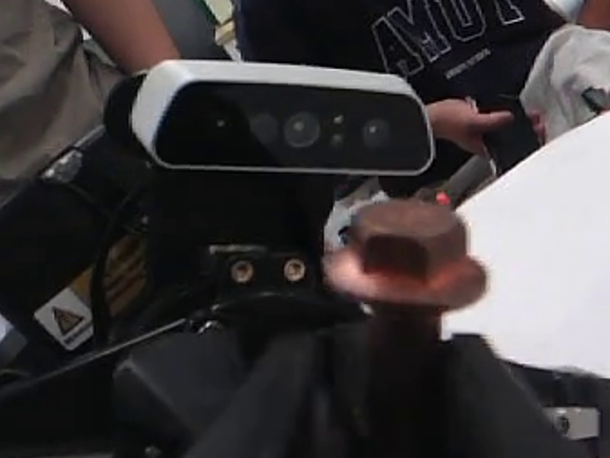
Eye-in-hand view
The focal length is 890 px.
### Length of the straight line joining point (x=248, y=131) and point (x=417, y=375) (centimeters)?
9.9

### Relative to the camera, is the upright copper bolt located at (x=406, y=257) nearer than point (x=343, y=20)?
Yes.

### Hey, which is nearer the camera, point (x=221, y=261) or point (x=404, y=17)?
point (x=221, y=261)

### In the actual world, the upright copper bolt located at (x=406, y=257) is how far from point (x=382, y=344) (centimeters)?
1.3

### For point (x=248, y=131) and point (x=417, y=375), which is farther from the camera?
point (x=248, y=131)

### Can you tell how far point (x=496, y=96) is from the camera (centimeters)?
113.6

### depth of point (x=382, y=344)
[centimeters]
10.9

